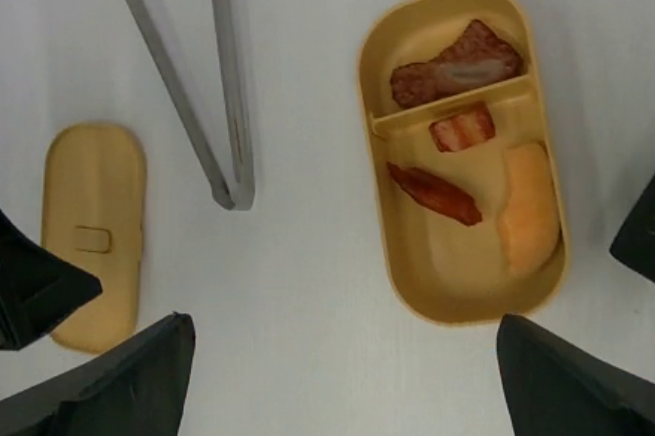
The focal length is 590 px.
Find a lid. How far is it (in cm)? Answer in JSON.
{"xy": [94, 187], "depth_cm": 47.5}
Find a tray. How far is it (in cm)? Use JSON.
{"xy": [445, 266], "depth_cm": 36.7}
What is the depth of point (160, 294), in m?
0.460
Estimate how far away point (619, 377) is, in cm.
10.1
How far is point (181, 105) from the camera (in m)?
0.438
